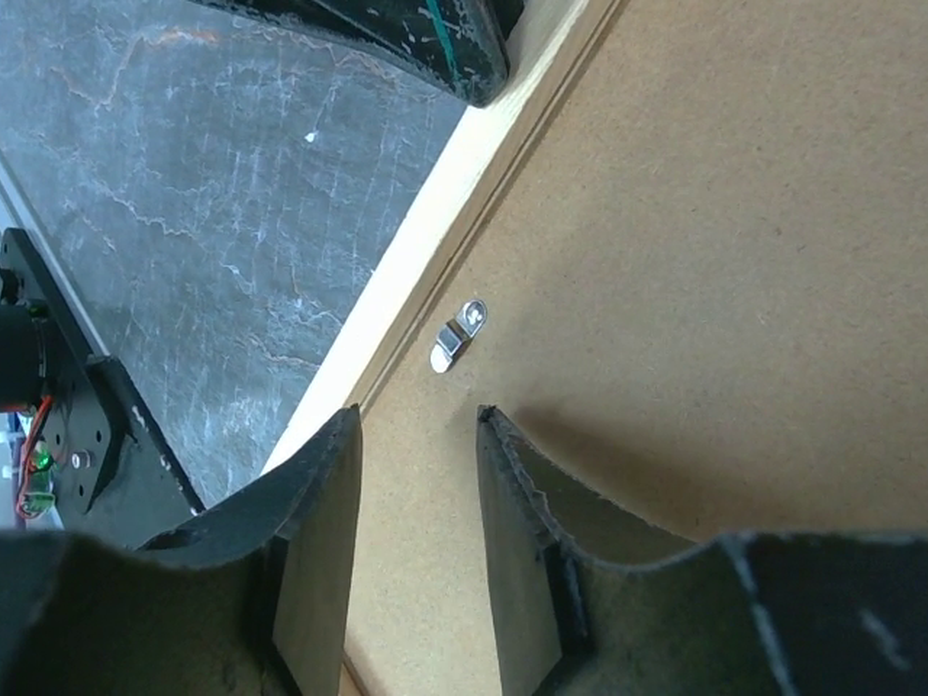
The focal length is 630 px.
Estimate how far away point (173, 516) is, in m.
0.286
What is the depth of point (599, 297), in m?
0.140
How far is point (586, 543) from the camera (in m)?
0.072
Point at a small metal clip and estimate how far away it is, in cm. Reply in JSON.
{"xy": [460, 329], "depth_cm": 16.5}
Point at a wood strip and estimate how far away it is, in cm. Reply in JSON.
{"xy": [557, 32], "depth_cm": 13.4}
